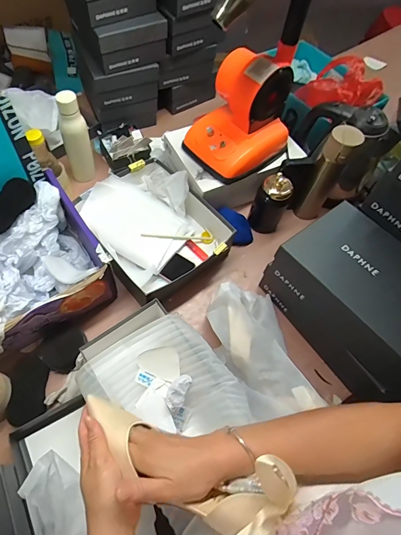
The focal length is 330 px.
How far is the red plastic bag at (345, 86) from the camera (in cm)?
84.0
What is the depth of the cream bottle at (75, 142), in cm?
83.3
